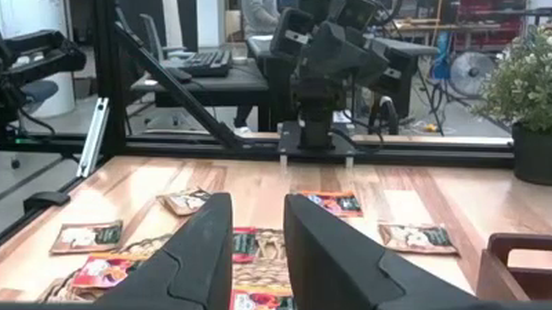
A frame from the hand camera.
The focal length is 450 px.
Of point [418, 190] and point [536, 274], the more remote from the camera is point [418, 190].
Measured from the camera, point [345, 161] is 75.6 centimetres away.
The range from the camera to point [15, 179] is 274.5 centimetres.
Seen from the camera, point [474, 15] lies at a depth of 444.7 centimetres.
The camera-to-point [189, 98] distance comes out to 74.9 centimetres.
